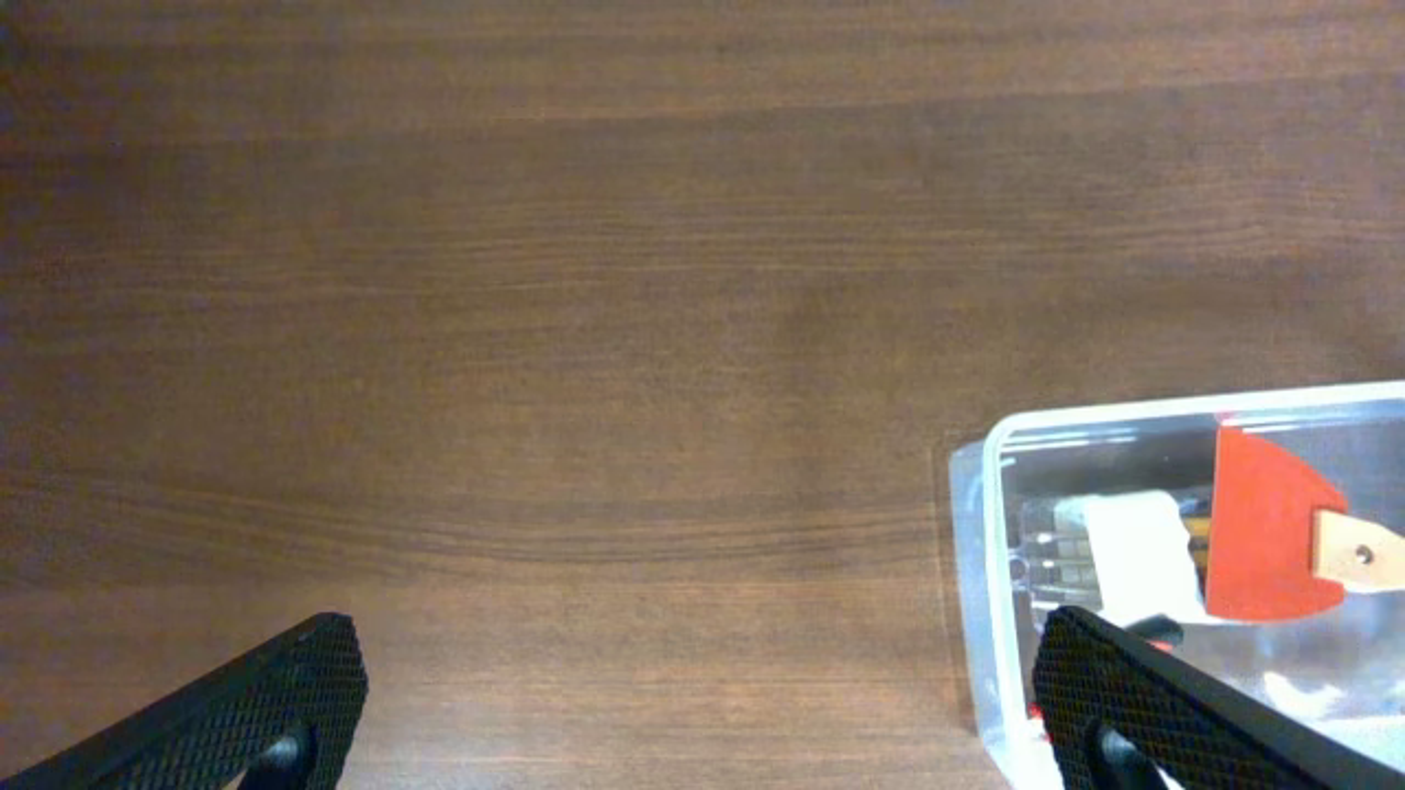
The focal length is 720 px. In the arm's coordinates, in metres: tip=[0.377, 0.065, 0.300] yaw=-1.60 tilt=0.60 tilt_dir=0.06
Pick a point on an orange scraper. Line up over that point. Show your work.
Orange scraper: pixel (1296, 551)
Where the gripper would land: (737, 536)
Gap right in the picture ≈ 0.280 m
Gap up in the picture ≈ -0.003 m
Picture right, in the arm's axes = (cos(yaw), sin(yaw)) = (cos(-1.60), sin(-1.60)) = (-0.029, -1.000)
Picture up, in the arm's axes = (-sin(yaw), cos(yaw)) = (1.000, -0.029)
Move = gap right · picture right + gap up · picture up = 0.280 · (-0.029, -1.000) + (-0.003) · (1.000, -0.029) = (-0.011, -0.280) m
New position = tip + move = (0.377, 0.065) + (-0.011, -0.280) = (0.366, -0.215) m
Length of the move = √((-0.011)² + (-0.280)²) = 0.280 m
Already lined up (within 0.02 m)? 0.280 ≥ 0.02, so no
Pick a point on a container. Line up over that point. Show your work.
Container: pixel (1313, 666)
Where the gripper would land: (737, 536)
Gap right in the picture ≈ 0.307 m
Gap up in the picture ≈ -0.065 m
Picture right, in the arm's axes = (cos(yaw), sin(yaw)) = (cos(-1.60), sin(-1.60)) = (-0.029, -1.000)
Picture up, in the arm's axes = (-sin(yaw), cos(yaw)) = (1.000, -0.029)
Move = gap right · picture right + gap up · picture up = 0.307 · (-0.029, -1.000) + (-0.065) · (1.000, -0.029) = (-0.074, -0.305) m
New position = tip + move = (0.377, 0.065) + (-0.074, -0.305) = (0.303, -0.240) m
Length of the move = √((-0.074)² + (-0.305)²) = 0.314 m
Already lined up (within 0.02 m)? 0.314 ≥ 0.02, so no
